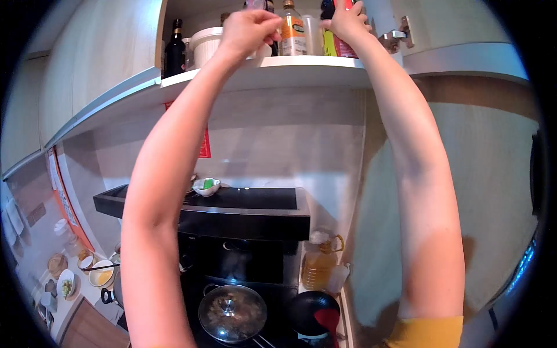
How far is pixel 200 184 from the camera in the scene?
56.5cm

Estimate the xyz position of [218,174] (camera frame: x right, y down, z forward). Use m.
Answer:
(-0.199, -0.001, 0.635)

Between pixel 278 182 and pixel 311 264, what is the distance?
0.365 meters

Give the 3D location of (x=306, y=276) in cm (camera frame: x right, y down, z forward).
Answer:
(14.6, 44.0, 67.4)

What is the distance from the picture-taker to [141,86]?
0.222 metres

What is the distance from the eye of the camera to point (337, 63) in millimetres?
215

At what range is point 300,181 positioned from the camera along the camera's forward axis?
61.7cm

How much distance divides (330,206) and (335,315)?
44.5cm

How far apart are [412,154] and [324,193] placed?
1.633ft

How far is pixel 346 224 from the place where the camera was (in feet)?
2.162

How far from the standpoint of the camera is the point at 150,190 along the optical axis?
0.137m

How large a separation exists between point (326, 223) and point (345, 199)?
12.2 centimetres

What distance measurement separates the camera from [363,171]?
55.3cm

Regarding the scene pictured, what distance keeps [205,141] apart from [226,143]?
79 millimetres

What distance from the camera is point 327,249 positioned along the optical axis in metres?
0.583

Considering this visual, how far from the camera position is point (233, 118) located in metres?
0.553

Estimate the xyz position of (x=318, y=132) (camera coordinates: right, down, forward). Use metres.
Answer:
(0.145, -0.134, 0.546)
